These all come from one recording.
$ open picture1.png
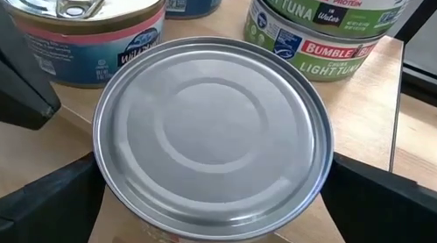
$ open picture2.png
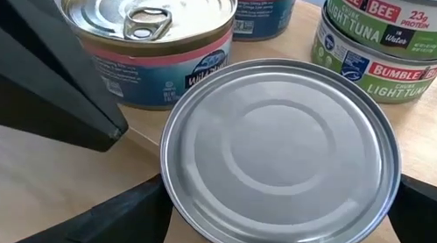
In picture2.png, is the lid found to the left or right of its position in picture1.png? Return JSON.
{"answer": "right"}
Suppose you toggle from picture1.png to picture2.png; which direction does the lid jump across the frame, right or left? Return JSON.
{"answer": "right"}
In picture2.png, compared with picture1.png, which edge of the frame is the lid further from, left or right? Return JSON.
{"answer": "left"}
